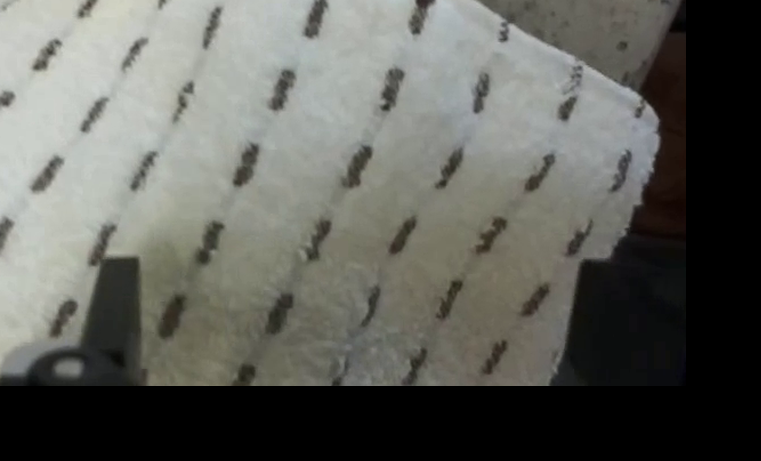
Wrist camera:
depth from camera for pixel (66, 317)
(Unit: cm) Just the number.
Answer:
17.2
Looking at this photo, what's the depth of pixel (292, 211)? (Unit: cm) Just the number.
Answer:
18.6
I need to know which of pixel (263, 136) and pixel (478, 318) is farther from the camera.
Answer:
pixel (478, 318)
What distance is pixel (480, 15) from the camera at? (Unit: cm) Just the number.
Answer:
19.7
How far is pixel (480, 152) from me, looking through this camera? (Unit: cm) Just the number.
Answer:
20.0
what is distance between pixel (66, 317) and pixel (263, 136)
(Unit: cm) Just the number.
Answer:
5.8
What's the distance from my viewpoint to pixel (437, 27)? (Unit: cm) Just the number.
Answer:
19.2
